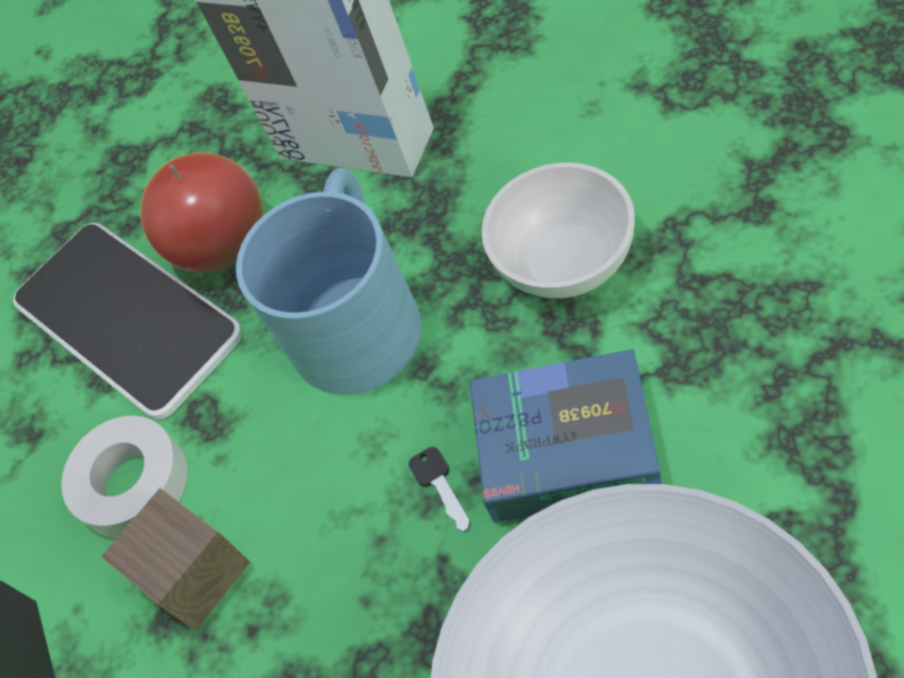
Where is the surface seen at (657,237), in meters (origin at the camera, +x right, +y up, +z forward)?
(0.115, 0.057, 0.626)

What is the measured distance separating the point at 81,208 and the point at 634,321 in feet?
1.237

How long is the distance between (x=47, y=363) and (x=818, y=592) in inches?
18.05

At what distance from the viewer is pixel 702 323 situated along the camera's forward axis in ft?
1.942

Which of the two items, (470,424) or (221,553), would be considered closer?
(221,553)

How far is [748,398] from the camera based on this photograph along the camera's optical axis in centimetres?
56.4

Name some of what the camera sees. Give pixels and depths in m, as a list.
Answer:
- mug [318, 272]: 0.640 m

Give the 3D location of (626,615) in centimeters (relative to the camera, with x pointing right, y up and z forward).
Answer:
(8.1, -12.8, 51.7)

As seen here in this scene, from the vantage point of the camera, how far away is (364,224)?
0.594 metres

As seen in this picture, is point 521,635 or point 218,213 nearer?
point 521,635

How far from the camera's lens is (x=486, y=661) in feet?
1.653

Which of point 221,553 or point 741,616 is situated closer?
point 741,616

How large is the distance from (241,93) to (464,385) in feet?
0.950

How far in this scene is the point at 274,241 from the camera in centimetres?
60.1

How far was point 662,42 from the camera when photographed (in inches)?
27.54

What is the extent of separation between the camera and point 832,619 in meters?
0.468

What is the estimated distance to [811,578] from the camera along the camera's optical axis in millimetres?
476

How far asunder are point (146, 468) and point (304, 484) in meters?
0.086
